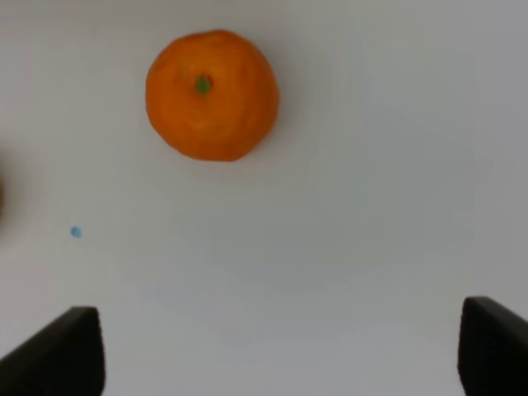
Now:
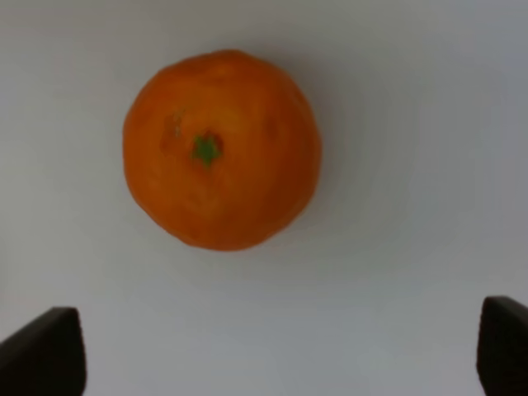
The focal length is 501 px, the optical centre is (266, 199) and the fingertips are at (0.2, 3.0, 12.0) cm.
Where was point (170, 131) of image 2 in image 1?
[179, 73]
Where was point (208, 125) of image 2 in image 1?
[204, 69]
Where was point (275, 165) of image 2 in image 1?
[246, 94]
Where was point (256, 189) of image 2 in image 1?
[233, 110]
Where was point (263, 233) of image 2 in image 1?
[240, 148]
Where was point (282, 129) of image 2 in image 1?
[249, 72]
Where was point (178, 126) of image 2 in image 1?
[185, 70]
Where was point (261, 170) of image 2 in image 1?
[236, 97]
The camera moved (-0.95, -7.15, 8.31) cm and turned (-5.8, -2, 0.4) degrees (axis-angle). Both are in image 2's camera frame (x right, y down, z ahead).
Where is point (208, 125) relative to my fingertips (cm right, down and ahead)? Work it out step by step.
Match in image 1: (204, 69)
Lens distortion: small
Corrected for the turn = (204, 69) rotated by (5.8, 2, -0.4) degrees = (219, 14)
Parallax in y = 14 - 125 = -111 px
Pixels from centre = 14 - 199 = -185 px
Depth = (focal length · move down - pixels from centre · move ahead) / parallax = (501 · (-7.15) - (-185) · 8.31) / (-111) = (-3582.15 - (-1537.35)) / (-111) = -2044.8 / (-111) = 18.4 cm
Right of the camera = (x - centre x) · depth / focal length = (208 - 266) · 18.4 / 501 = -2.1 cm
Down from the camera = (y - centre y) · depth / focal length = (125 - 199) · 18.4 / 501 = -2.7 cm
From the fingertips = (right, down, depth) - fingertips = (-2.1, -2.7, 18.4) - (0.2, 3.0, 12.0) = (-2.3, -5.7, 6.4) cm
Between the fingers? no
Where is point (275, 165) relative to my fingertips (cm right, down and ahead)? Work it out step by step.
Match in image 1: (246, 94)
Lens distortion: small
Corrected for the turn = (246, 94) rotated by (5.8, 2, -0.4) degrees = (262, 40)
Parallax in y = 40 - 165 = -125 px
Pixels from centre = 40 - 199 = -159 px
Depth = (focal length · move down - pixels from centre · move ahead) / parallax = (501 · (-7.15) - (-159) · 8.31) / (-125) = (-3582.15 - (-1321.29)) / (-125) = -2260.86 / (-125) = 18.1 cm
Right of the camera = (x - centre x) · depth / focal length = (275 - 266) · 18.1 / 501 = 0.3 cm
Down from the camera = (y - centre y) · depth / focal length = (165 - 199) · 18.1 / 501 = -1.2 cm
From the fingertips = (right, down, depth) - fingertips = (0.3, -1.2, 18.1) - (0.2, 3.0, 12.0) = (0.1, -4.2, 6.1) cm
Between the fingers? no
